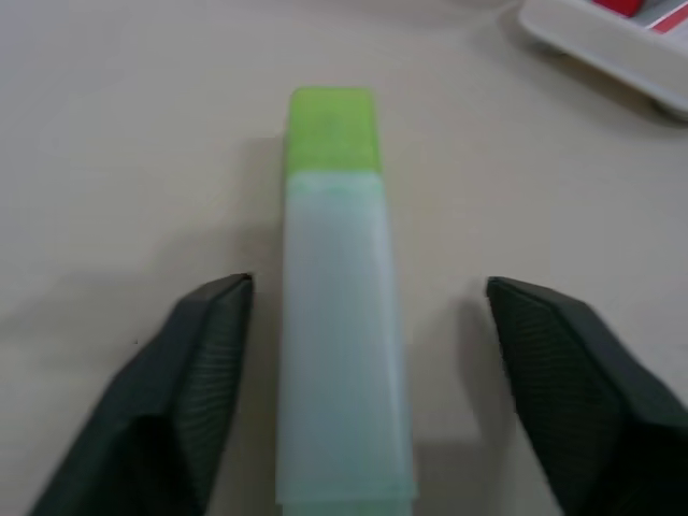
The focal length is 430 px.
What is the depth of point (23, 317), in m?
0.098
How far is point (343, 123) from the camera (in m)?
0.106
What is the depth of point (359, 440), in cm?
7.2
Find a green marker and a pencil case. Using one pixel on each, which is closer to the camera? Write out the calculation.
Green marker: at (341, 324), depth: about 8.2 cm
Pencil case: at (602, 48), depth: about 14.6 cm
Compare the depths: 8.2 < 14.6
Answer: green marker
